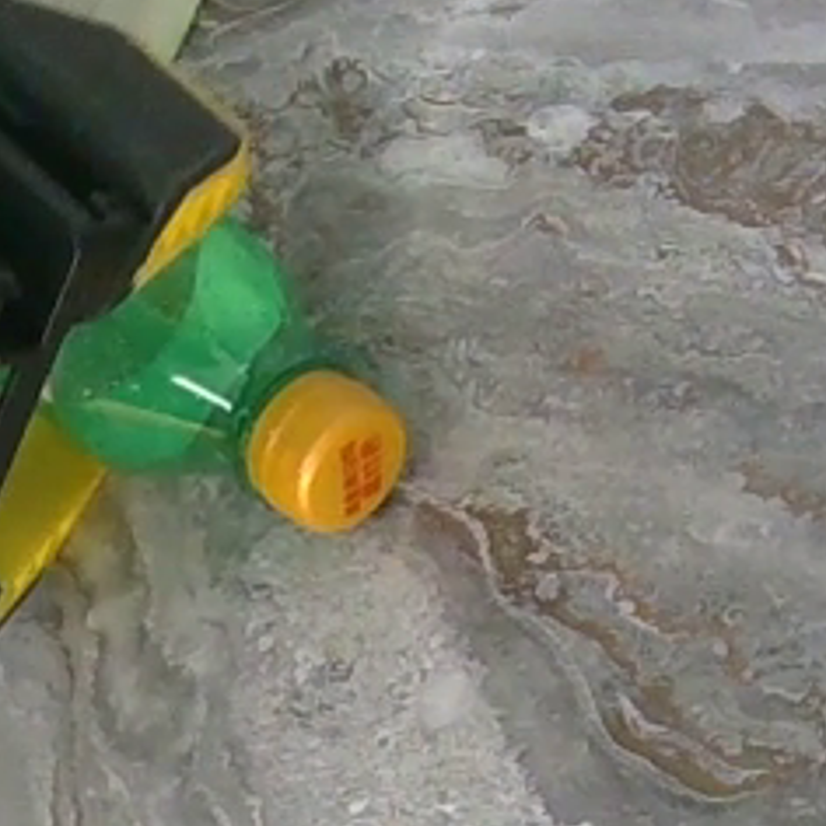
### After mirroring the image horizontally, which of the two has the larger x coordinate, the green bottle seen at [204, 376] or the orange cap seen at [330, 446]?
The green bottle.

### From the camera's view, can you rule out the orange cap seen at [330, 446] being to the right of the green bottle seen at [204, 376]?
No.

